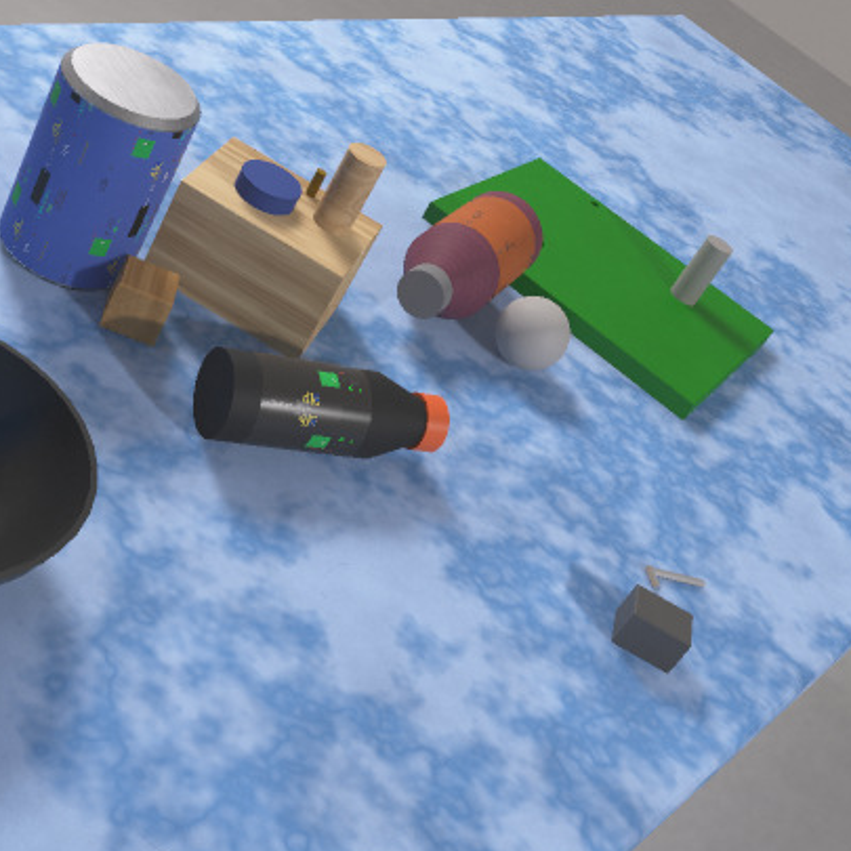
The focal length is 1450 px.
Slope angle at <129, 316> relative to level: 90 degrees
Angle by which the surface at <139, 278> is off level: 1 degree
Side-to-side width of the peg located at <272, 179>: 35 millimeters
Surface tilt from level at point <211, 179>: 0 degrees
